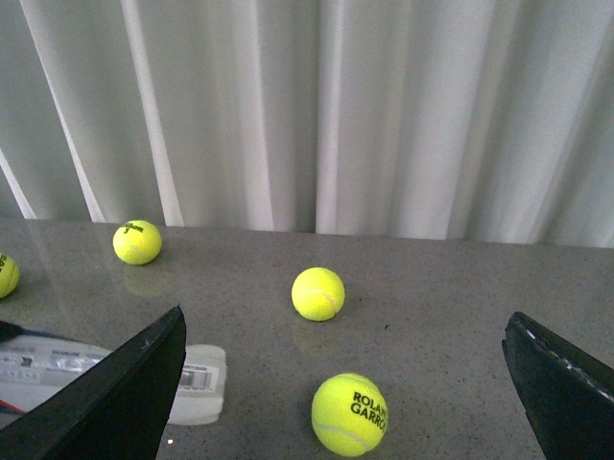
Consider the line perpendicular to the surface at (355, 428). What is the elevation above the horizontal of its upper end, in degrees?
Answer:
32
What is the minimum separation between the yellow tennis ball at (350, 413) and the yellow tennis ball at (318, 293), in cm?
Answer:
13
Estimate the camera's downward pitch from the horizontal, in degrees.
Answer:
29
